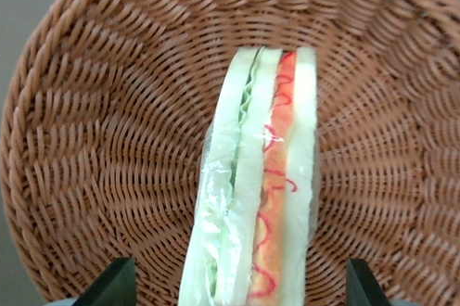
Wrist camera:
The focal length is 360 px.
Question: Is the round reddish-brown wicker basket at pixel (416, 97) to the gripper's left or to its right? Return JSON.
Answer: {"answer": "right"}

Question: Where does the triangular white-bread sandwich at pixel (254, 209) sit laterally compared with the fingertips in cm? Return JSON. Use signs: + is right.
Answer: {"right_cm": 0.6}

Question: How much up or down, in end-effector terms, separates the jaws' aim from the triangular white-bread sandwich at pixel (254, 209) in cm? Return JSON. Positive means down.
Answer: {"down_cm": -3.0}

Question: what is distance of the round reddish-brown wicker basket at pixel (416, 97) to the camera
Report lengths in cm. Return JSON.
Answer: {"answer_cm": 22.0}

